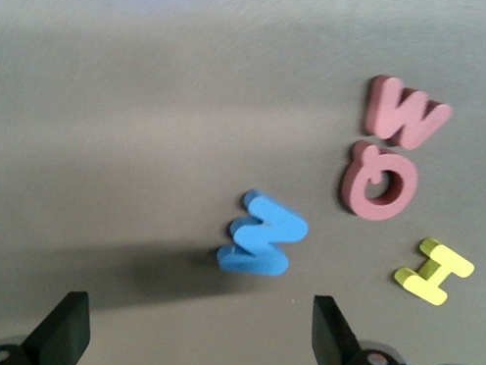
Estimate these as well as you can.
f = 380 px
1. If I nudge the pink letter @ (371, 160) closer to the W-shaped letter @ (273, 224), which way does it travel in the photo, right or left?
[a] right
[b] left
b
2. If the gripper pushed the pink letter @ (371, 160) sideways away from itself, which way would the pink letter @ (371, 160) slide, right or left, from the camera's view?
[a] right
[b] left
a
